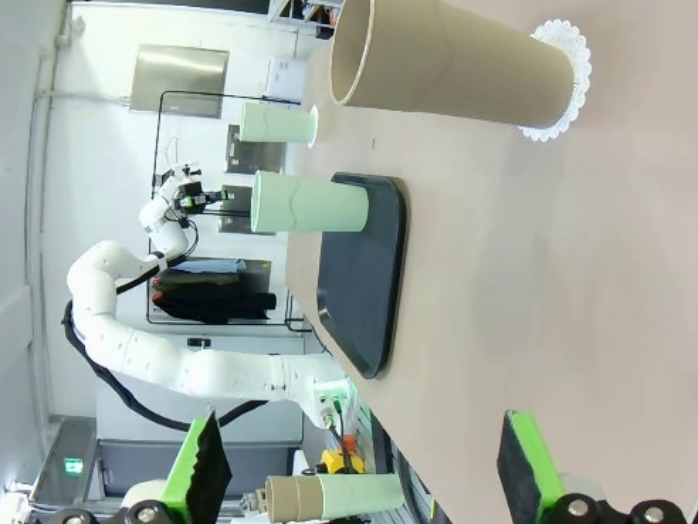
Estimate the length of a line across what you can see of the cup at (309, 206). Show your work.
Real size ~ 7.1 cm
Edges: (309, 179), (309, 230)
Size in pixels = 230 - 179 = 51 px
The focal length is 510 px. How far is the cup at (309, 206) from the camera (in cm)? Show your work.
Distance = focal length * real size / size in pixels = 510 * 7.1 / 51 = 71.0 cm
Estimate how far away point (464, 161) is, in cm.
47.5
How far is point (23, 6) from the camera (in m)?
2.713
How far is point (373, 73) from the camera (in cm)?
28.1
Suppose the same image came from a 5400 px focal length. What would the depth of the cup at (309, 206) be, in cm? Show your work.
Distance = focal length * real size / size in pixels = 5400 * 7.1 / 51 = 751.8 cm
